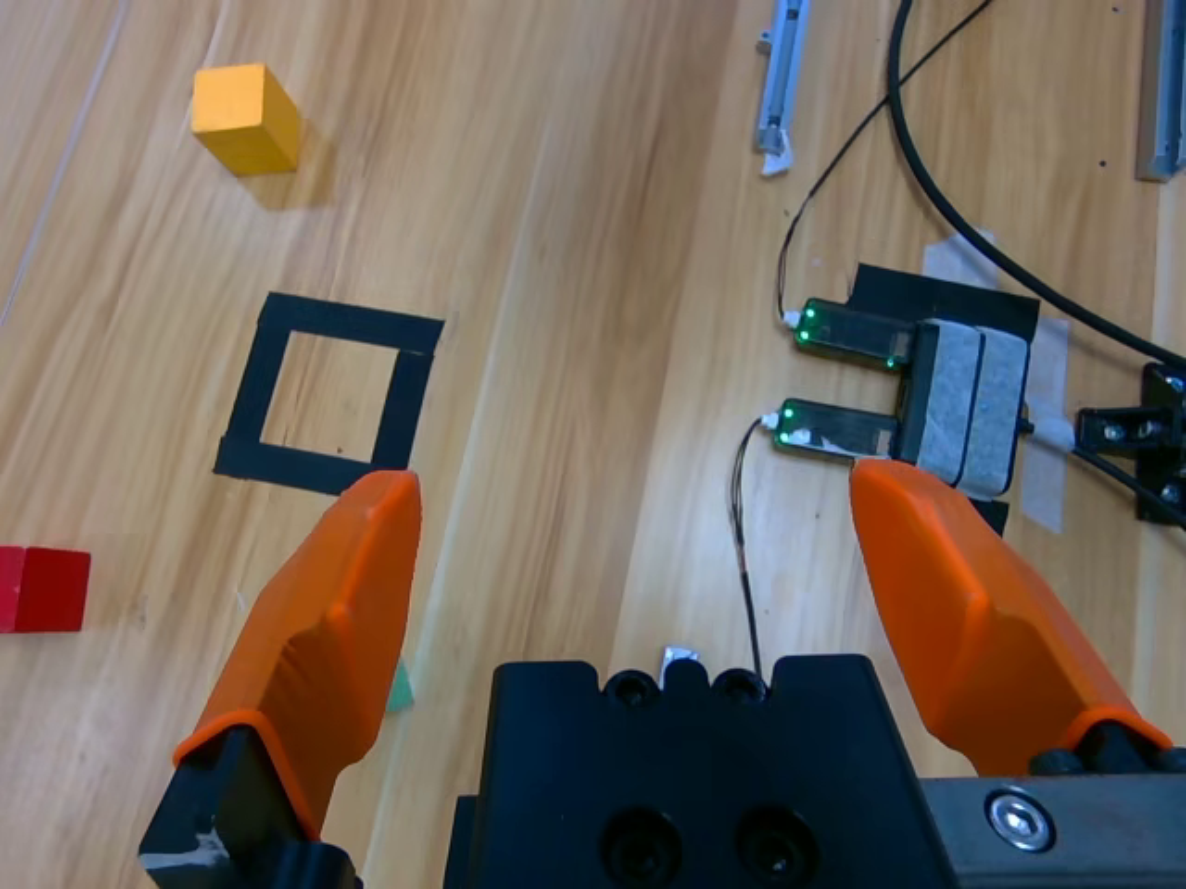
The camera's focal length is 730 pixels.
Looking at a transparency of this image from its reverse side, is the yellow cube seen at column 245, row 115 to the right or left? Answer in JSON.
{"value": "right"}

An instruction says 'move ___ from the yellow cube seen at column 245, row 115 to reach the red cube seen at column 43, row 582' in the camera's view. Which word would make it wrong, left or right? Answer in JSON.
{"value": "right"}

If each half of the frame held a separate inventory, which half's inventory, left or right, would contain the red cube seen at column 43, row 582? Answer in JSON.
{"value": "left"}

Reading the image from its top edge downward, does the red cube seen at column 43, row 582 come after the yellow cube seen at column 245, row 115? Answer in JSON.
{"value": "yes"}

